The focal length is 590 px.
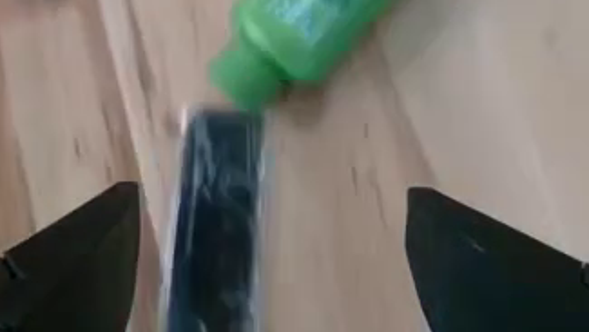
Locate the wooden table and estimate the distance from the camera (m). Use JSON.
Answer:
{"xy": [434, 117], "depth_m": 0.200}

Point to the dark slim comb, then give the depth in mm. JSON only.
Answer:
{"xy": [218, 263], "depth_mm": 198}

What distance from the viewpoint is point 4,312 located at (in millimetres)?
59

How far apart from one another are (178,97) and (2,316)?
0.151m

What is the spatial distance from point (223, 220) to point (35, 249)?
0.124 meters

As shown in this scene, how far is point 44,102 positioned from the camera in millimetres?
206

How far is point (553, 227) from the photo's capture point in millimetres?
198

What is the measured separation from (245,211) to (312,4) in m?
0.071

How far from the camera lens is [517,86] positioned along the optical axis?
0.653 feet

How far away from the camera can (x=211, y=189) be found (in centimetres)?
19.8

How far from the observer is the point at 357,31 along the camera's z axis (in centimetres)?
18.9

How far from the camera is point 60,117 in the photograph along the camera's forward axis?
0.206 m

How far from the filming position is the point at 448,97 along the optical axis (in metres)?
0.200

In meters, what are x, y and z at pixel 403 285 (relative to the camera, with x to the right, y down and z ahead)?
(0.034, 0.038, 0.199)

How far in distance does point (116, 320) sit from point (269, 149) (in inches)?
4.60

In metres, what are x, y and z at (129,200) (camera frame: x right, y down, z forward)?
(-0.027, 0.006, 0.095)
